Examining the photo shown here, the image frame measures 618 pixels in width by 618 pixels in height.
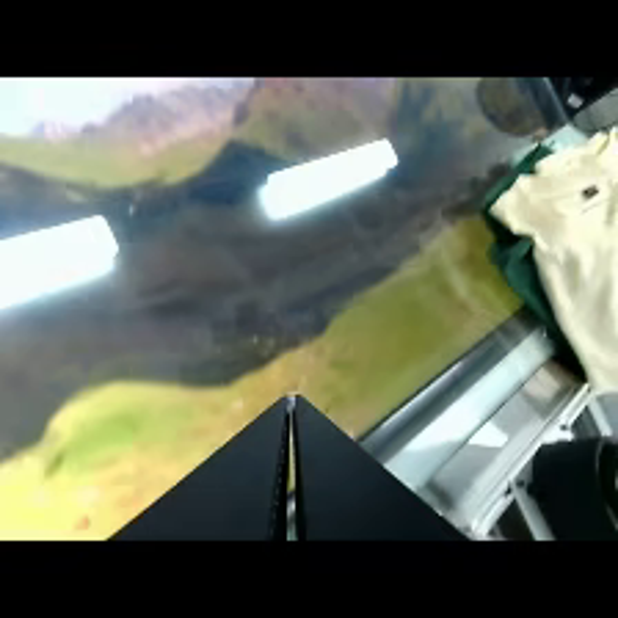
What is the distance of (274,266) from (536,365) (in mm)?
388

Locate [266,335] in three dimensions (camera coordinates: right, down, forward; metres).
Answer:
(-0.019, 0.013, 0.575)

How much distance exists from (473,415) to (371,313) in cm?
15.6

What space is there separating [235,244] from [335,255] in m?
0.12

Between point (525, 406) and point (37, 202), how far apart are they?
57.0cm

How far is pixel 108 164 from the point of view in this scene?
52.0cm

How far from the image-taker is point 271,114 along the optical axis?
0.66 metres

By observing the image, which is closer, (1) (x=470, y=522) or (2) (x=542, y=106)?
(1) (x=470, y=522)

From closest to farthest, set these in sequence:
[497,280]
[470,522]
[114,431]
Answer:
[114,431] → [470,522] → [497,280]

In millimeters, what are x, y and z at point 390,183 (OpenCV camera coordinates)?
(116, -155, 751)

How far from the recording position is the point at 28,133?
0.48m

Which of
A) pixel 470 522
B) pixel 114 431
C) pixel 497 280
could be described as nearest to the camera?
pixel 114 431

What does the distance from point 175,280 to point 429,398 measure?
30.4 cm

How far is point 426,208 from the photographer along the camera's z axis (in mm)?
781

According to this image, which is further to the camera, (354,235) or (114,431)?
(354,235)

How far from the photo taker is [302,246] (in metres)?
0.63

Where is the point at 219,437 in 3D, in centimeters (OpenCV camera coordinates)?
(-5.4, 9.2, 51.7)

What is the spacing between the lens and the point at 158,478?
0.47 metres

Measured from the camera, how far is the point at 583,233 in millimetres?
790

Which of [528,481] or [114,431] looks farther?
[528,481]

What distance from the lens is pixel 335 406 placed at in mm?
606

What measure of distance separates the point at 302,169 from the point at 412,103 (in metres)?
0.25

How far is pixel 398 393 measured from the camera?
2.187 feet
